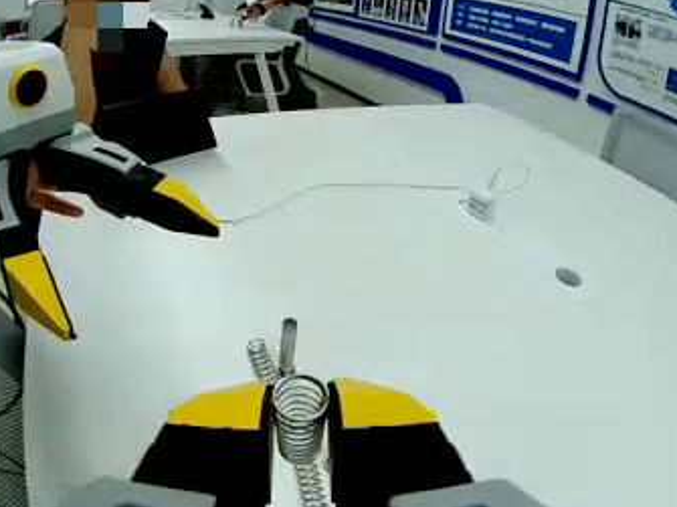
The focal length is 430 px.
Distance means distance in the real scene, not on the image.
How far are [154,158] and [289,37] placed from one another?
1.836 m

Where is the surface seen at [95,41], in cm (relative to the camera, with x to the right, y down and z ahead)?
(-57.8, -48.9, 80.2)

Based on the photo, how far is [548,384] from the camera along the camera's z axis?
1.161ft

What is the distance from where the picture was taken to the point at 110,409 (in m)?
0.281

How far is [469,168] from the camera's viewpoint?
29.88 inches

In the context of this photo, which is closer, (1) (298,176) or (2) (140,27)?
(1) (298,176)

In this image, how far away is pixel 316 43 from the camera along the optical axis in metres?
4.330

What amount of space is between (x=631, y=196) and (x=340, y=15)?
3.775 metres

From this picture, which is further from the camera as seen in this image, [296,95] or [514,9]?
[296,95]

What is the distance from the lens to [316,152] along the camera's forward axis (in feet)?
2.436

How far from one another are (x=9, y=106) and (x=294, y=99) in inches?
105.09

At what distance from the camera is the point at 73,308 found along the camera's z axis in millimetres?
356

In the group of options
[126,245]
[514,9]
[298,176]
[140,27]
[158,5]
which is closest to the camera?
[126,245]

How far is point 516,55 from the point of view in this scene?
2.229 m

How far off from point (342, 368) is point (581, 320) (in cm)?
28.4

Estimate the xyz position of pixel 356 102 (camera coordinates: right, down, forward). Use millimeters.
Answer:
(185, -1419, 3838)

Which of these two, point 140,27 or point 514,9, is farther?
point 514,9

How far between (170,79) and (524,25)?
2.097 meters

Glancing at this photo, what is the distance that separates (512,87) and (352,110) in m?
1.829

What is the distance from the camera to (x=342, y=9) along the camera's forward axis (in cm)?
368.3

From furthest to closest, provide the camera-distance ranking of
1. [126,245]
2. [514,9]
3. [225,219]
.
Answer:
[514,9] > [225,219] > [126,245]

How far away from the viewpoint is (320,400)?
117 mm

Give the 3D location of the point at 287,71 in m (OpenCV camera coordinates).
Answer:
(-0.318, -1.165, 2.552)
